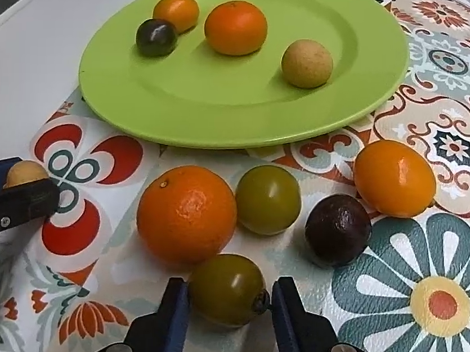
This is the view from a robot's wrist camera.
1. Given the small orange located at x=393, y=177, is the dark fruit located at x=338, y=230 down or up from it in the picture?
Down
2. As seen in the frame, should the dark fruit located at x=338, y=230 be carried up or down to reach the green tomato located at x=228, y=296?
Down
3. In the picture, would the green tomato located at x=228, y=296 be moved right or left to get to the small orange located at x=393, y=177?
Right
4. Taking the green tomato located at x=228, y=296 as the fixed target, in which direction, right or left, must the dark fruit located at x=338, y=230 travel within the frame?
Left
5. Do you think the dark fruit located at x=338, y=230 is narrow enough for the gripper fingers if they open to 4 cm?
Yes
